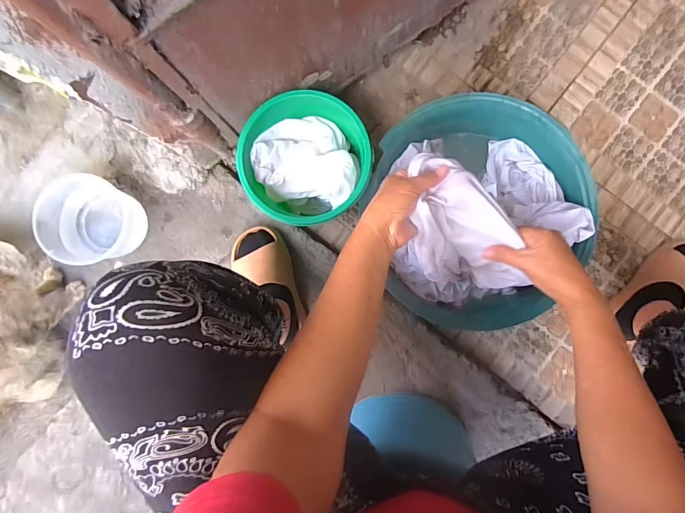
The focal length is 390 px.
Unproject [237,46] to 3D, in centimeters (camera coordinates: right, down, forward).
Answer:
(-11.9, -24.3, 45.8)

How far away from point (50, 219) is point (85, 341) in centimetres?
53.9

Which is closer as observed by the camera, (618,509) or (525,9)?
(618,509)

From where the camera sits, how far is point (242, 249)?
68.3 cm

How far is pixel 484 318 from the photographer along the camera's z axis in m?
0.667

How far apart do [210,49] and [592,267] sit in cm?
68.8

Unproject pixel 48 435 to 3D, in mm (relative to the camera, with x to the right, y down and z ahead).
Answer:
(-516, 317, 732)

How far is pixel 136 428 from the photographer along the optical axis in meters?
0.272

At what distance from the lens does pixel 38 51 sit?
36.9 centimetres

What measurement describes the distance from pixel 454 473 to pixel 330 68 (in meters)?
0.592

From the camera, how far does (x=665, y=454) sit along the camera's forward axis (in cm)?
28.1

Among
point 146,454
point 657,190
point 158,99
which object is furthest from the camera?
point 657,190

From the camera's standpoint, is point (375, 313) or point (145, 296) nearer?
point (145, 296)

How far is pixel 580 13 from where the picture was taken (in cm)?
68.1

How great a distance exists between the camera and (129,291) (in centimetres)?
27.8

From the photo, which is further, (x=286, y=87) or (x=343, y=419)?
(x=286, y=87)

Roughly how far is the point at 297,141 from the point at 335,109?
0.080m

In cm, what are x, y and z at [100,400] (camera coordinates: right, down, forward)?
(-15.8, 9.5, 27.1)

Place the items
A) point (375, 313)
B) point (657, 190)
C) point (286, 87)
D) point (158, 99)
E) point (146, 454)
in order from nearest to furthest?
point (146, 454), point (375, 313), point (158, 99), point (286, 87), point (657, 190)

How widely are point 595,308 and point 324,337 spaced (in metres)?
0.267

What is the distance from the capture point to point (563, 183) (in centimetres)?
60.2

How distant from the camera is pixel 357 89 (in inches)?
28.50

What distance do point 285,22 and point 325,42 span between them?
0.085 m
